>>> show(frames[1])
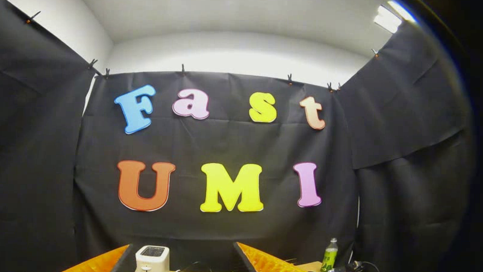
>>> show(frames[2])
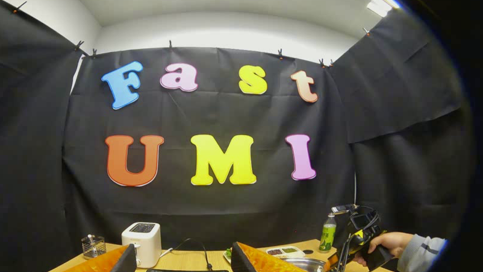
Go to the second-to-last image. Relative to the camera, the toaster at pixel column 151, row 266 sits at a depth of 45.0 cm.
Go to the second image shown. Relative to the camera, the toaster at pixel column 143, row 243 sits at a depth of 46.2 cm.
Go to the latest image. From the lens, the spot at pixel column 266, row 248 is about 78.7 cm away.
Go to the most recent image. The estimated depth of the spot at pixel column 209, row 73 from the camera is 111.2 cm.
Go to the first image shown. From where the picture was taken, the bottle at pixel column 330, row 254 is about 62.3 cm away.
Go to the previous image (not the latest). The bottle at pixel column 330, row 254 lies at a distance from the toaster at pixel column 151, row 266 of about 72.4 cm.
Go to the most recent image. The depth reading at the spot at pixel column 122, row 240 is 45.2 cm.
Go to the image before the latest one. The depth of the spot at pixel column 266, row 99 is 127.3 cm.
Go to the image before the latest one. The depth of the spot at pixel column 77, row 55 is 82.6 cm.
